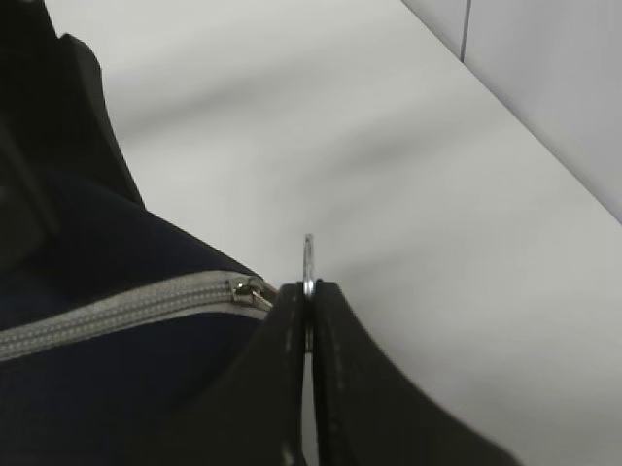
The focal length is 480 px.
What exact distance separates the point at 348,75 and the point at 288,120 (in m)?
0.074

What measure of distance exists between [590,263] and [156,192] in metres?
0.316

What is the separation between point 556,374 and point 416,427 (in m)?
0.235

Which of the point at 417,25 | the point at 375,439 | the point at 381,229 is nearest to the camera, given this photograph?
the point at 375,439

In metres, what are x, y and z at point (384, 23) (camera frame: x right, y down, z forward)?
(0.069, -0.187, 0.469)

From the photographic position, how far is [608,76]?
10.83 inches

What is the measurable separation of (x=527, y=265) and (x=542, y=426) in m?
0.095

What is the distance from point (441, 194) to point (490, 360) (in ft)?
0.398

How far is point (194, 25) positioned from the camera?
0.523m

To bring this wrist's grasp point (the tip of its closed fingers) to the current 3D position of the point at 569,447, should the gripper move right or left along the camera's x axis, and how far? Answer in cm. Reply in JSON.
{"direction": "right", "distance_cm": 12.7}

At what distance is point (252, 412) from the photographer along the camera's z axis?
0.067m

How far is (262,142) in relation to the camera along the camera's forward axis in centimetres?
40.4

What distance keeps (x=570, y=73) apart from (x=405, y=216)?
0.449 feet

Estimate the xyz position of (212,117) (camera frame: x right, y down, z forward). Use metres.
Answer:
(-0.091, -0.088, 0.432)

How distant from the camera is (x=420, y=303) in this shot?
0.971 feet

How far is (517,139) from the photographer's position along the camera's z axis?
35.8 centimetres

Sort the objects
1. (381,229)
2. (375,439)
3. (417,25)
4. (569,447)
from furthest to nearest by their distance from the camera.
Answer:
(417,25), (381,229), (569,447), (375,439)

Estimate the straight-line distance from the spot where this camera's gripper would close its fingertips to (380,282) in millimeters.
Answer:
195

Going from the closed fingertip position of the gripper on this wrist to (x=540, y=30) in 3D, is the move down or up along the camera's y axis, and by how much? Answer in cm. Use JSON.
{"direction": "up", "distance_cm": 14.6}

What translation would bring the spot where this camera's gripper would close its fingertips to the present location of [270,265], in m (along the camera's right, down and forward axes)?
(-0.029, 0.010, 0.211)

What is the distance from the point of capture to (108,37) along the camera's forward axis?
0.539 metres

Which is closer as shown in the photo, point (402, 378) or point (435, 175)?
point (402, 378)

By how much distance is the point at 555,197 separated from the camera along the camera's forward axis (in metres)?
0.324

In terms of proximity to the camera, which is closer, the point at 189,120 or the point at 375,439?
the point at 375,439

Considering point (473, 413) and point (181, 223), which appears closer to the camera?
point (473, 413)

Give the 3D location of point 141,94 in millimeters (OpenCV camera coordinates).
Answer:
(-168, -118, 469)

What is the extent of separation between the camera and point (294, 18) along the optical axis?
499 mm
